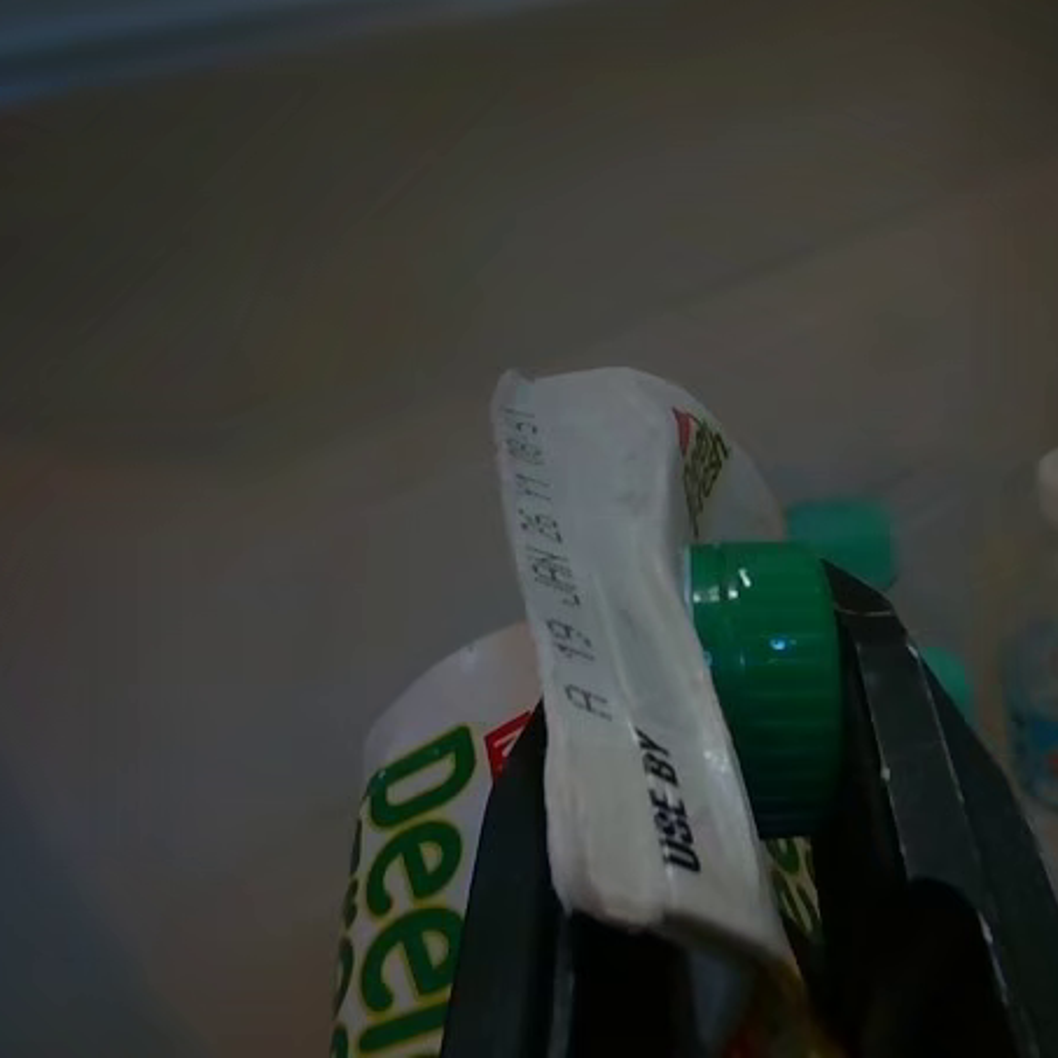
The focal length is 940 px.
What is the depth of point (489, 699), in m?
0.118
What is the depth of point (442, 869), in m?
0.106
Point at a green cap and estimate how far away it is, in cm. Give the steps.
Pixel: (762, 680)
Opposite edges: (753, 542), (798, 835)
Span in pixels = √((798 - 753)² + (835 - 542)²) = 296 px
Real span ≈ 2.6 cm
Distance from the camera = focal length · real span / span in pixels = 940 · 2.6 / 296 = 8.3 cm
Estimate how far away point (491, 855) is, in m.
0.066
